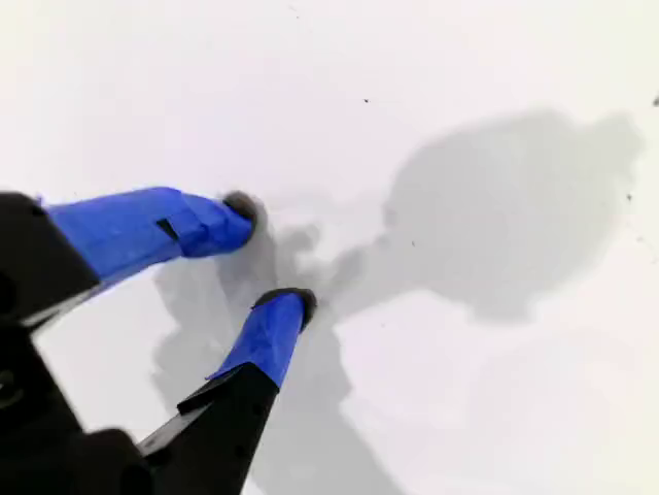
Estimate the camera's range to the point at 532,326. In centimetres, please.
It's 13.0 cm away.
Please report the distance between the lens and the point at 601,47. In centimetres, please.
Around 8.9 cm.
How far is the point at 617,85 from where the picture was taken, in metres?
Estimated at 0.093 m.
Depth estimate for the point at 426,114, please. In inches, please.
The camera is 4.2 in from the point at 426,114.
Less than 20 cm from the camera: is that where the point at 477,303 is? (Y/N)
Y
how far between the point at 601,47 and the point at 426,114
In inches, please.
Around 1.4 in.
